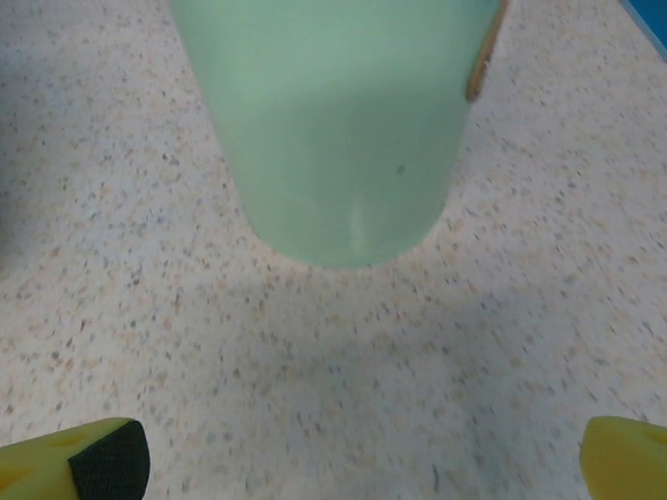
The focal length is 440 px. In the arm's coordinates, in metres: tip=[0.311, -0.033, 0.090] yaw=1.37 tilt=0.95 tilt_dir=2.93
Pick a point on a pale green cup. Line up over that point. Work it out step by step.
Pale green cup: at (336, 98)
Spot straight below the gripper: (357, 471)
Gap right in the picture ≈ -0.006 m
Gap up in the picture ≈ 0.084 m
Picture right, in the arm's axes = (cos(yaw), sin(yaw)) = (cos(1.37), sin(1.37)) = (0.199, 0.980)
Picture up, in the arm's axes = (-sin(yaw), cos(yaw)) = (-0.980, 0.199)
Move = gap right × picture right + gap up × picture up = -0.006 × (0.199, 0.980) + 0.084 × (-0.980, 0.199) = (-0.084, 0.011) m
Goal = tip + move = (0.311, -0.033) + (-0.084, 0.011) = (0.227, -0.022) m
Length of the move = √((-0.084)² + 0.011²) = 0.085 m
Already lined up (within 0.02 m)? 0.085 ≥ 0.02, so no
